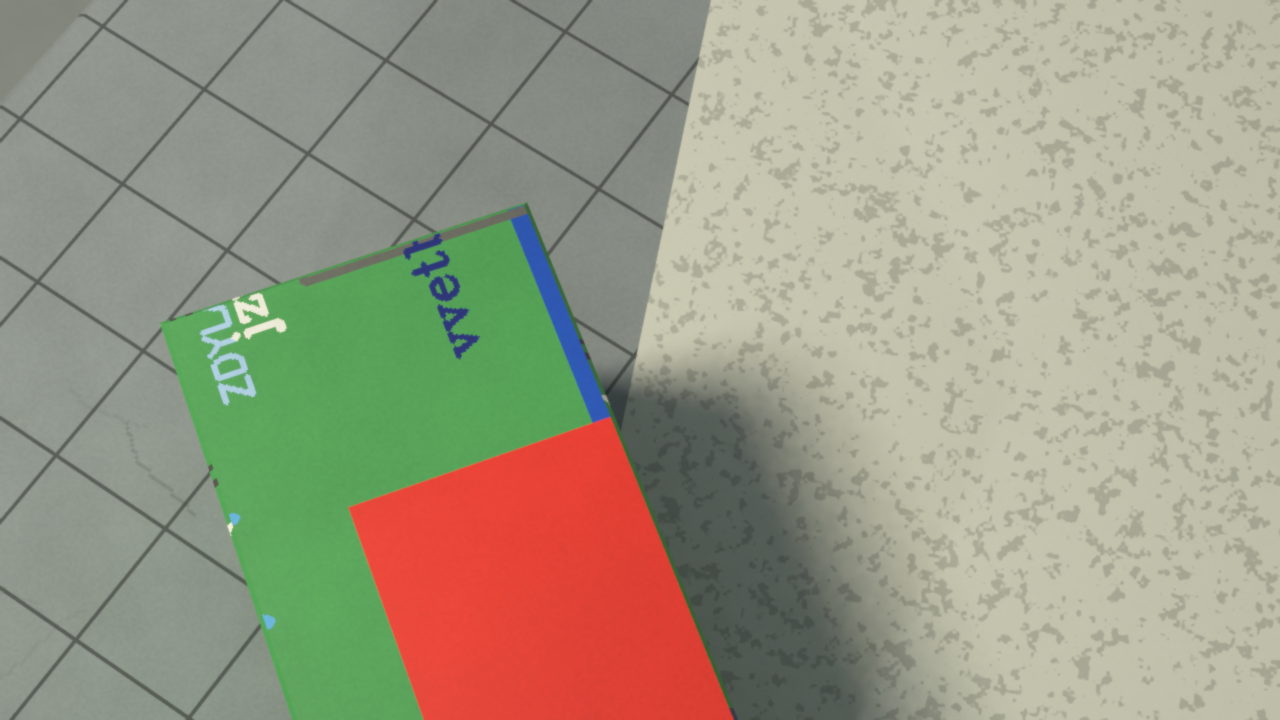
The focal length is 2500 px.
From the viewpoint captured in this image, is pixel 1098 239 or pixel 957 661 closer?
pixel 957 661

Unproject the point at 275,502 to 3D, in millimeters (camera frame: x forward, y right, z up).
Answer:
(412, -60, -23)

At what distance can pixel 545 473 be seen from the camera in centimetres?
41.5

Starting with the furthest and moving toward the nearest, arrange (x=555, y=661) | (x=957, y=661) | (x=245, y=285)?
(x=245, y=285), (x=957, y=661), (x=555, y=661)

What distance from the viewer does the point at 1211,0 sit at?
544mm

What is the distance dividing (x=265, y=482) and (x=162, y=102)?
145 mm

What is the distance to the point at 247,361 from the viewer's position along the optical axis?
0.423 m

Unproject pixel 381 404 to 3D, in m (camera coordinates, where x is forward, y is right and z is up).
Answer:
(0.420, -0.043, -0.007)

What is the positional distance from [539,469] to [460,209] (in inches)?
4.68

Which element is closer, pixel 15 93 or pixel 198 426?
pixel 198 426

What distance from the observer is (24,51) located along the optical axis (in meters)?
1.444

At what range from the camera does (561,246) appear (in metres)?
0.518

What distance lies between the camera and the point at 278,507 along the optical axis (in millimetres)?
412

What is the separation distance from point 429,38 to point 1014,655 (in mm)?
181

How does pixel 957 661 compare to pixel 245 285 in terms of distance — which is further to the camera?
pixel 245 285

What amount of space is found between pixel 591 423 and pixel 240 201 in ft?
0.441

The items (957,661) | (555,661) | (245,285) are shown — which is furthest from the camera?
(245,285)

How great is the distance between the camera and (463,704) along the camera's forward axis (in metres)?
0.399

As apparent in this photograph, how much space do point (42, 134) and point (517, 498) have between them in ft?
0.561

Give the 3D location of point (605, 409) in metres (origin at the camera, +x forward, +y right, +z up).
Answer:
(0.420, -0.006, -0.008)

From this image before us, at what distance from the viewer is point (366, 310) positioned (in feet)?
1.401

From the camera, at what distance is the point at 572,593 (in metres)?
0.407

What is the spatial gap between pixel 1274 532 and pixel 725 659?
11.2cm
